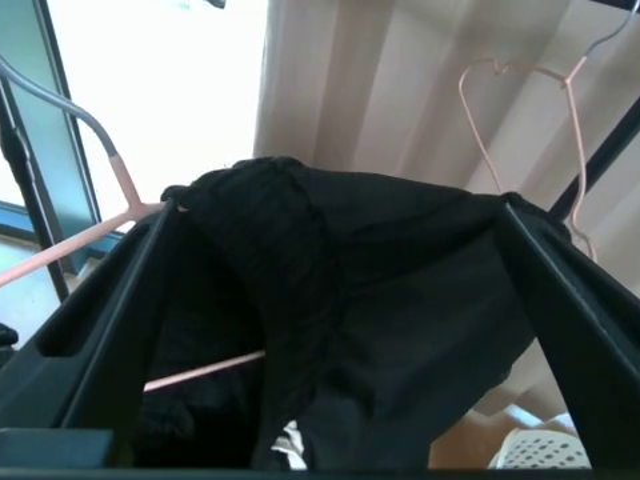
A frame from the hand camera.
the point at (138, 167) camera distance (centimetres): 126.3
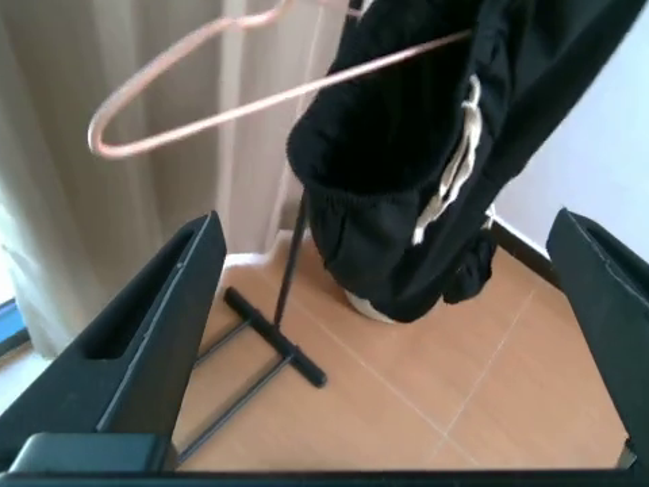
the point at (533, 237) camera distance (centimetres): 157.0
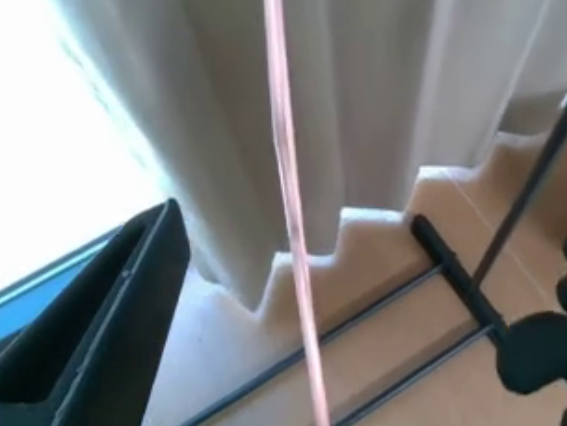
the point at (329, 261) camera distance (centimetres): 130.7
